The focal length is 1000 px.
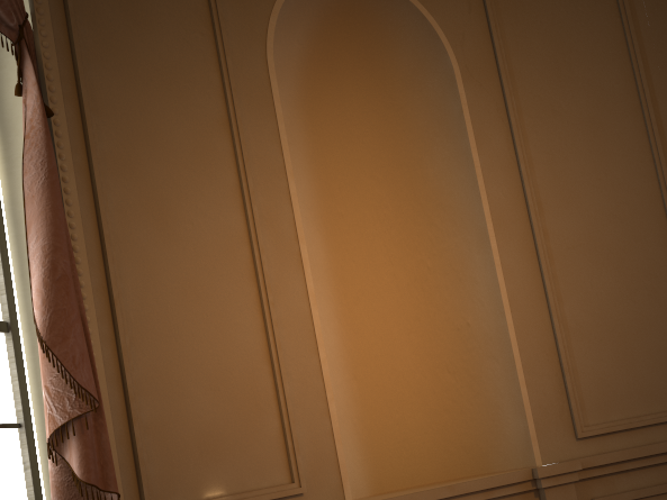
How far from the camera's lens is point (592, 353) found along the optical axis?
14.4ft

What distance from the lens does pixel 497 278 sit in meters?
4.34

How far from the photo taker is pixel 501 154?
451cm

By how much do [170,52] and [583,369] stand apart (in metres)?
2.19

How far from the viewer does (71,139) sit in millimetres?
3351

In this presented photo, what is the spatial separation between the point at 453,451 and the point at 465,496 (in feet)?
1.53

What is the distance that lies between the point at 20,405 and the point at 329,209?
1.87 meters

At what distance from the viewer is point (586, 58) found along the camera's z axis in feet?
15.5

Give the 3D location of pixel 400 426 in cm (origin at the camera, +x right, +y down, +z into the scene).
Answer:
(31, 80, 446)

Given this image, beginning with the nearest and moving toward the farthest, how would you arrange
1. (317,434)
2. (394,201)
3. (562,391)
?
1. (317,434)
2. (562,391)
3. (394,201)

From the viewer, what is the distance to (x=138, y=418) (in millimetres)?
3211

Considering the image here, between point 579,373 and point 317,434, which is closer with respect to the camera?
point 317,434

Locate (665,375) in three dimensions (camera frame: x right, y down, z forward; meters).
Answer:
(1.49, 0.56, 4.41)

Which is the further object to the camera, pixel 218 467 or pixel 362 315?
pixel 362 315

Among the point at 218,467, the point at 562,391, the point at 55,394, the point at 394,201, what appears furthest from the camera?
the point at 394,201

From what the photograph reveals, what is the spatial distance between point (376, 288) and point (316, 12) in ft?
4.19

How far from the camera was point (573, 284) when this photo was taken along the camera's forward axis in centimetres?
444

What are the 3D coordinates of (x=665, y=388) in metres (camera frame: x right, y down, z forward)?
(1.48, 0.62, 4.40)

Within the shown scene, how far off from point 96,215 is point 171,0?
1000 millimetres

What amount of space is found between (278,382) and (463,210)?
134 cm

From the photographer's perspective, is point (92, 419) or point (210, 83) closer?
point (92, 419)

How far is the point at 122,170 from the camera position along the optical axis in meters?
3.48

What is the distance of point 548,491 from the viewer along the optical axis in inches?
161
